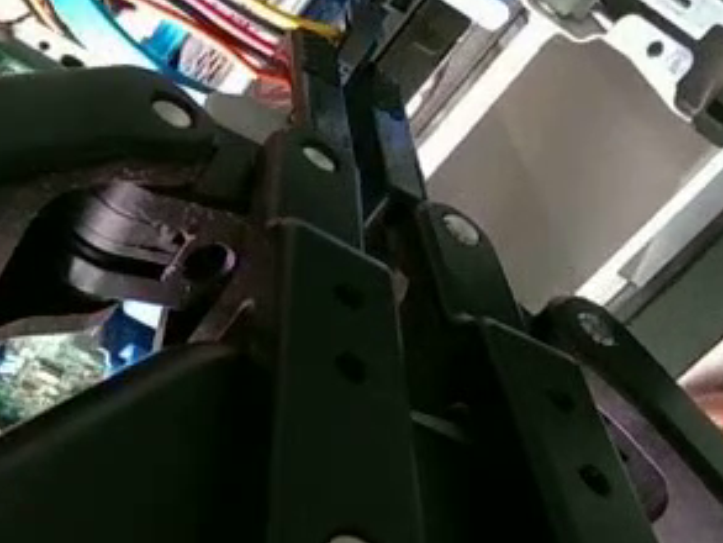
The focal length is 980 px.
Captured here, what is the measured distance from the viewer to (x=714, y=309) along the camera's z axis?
7.77 inches

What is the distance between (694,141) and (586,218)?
0.120 feet

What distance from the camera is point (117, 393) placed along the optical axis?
8.0 cm

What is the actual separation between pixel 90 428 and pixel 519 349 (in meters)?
0.047

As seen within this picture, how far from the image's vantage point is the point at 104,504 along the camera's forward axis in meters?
0.070

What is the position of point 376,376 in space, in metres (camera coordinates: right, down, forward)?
(0.001, 0.009, 0.087)

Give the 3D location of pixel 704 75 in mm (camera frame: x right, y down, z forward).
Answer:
(61, -35, 178)

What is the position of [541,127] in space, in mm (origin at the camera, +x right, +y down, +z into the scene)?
(51, -42, 285)

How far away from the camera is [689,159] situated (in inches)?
7.69

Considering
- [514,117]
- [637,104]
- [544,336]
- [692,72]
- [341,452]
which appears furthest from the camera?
[514,117]

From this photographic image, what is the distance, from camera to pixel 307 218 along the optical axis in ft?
0.358

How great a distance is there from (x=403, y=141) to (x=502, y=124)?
170 millimetres

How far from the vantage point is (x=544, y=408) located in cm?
9.7

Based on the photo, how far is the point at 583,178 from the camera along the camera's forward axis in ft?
0.806

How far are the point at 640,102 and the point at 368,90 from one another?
4.16 inches

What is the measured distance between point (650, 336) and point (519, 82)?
5.28 inches

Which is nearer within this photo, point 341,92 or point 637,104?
point 341,92

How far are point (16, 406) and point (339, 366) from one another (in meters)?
0.355

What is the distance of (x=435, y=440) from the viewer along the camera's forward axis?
96 millimetres

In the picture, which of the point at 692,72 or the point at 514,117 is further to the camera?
the point at 514,117

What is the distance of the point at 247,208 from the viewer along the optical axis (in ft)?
0.380

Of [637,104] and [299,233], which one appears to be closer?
[299,233]

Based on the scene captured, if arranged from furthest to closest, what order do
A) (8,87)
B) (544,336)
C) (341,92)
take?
(341,92) > (544,336) > (8,87)
